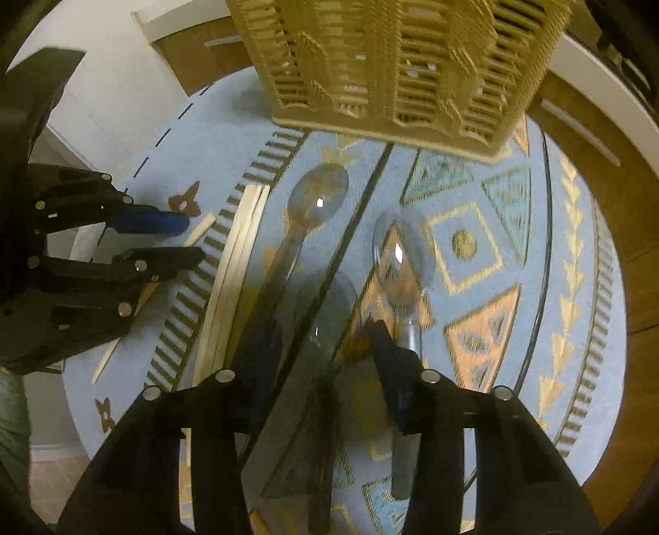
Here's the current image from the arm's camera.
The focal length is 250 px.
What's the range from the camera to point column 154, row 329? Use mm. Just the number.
143
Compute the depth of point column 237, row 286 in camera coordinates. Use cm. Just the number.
14.4
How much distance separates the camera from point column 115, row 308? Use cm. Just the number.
8.2
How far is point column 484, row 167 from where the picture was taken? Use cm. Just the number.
14.7
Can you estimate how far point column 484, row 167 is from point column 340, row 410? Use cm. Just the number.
18.4
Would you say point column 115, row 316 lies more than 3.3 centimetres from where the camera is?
Yep.
